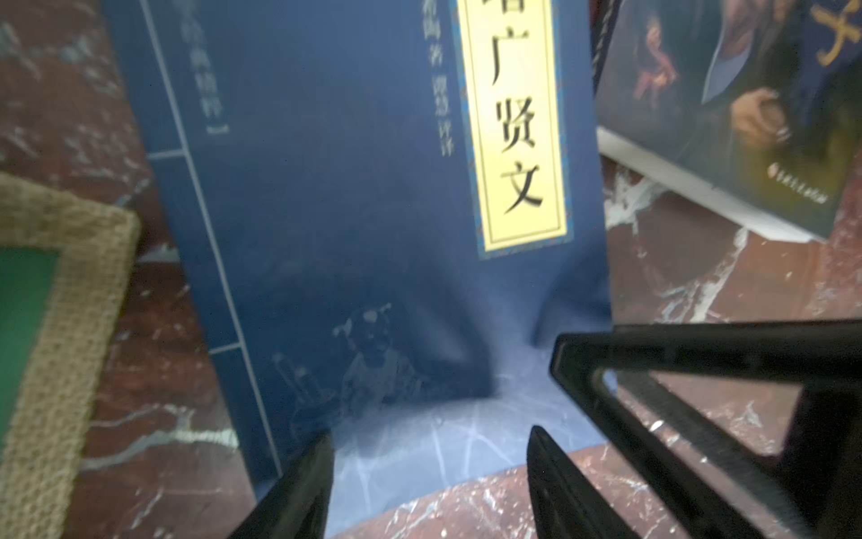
Starting above the navy book at (327, 210), does the gripper need to move right in the image to reach the dark portrait book at (746, 117)? yes
Does nudging the navy book at (327, 210) on its left side, as the camera sees it, move it closer or farther, relative to the dark portrait book at (746, 117)? closer
